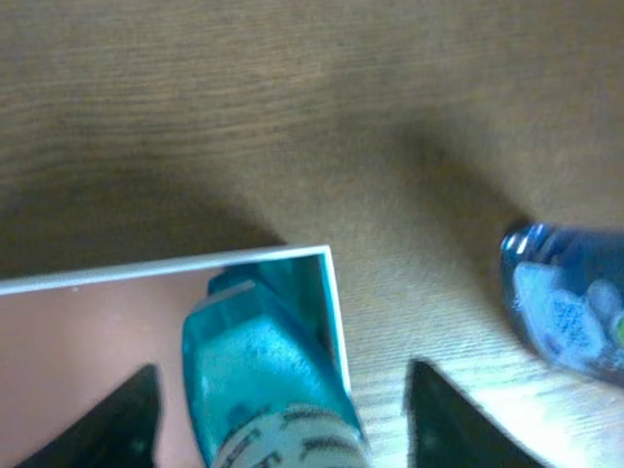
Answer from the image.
Query: How far off is the spot at pixel column 48, row 303 from whoever took this picture? I need it in mm.
Result: approximately 207 mm
Query: how far apart the spot at pixel column 142, row 411 and the spot at pixel column 564, row 55
I need it in mm.
Result: approximately 299 mm
Query: Is the spot at pixel column 195, row 70 nearer to the point the photo was taken from than the spot at pixel column 142, row 411?
Result: no
Query: In this picture, how far from the camera is the spot at pixel column 250, row 31? I need it in mm.
Result: approximately 232 mm
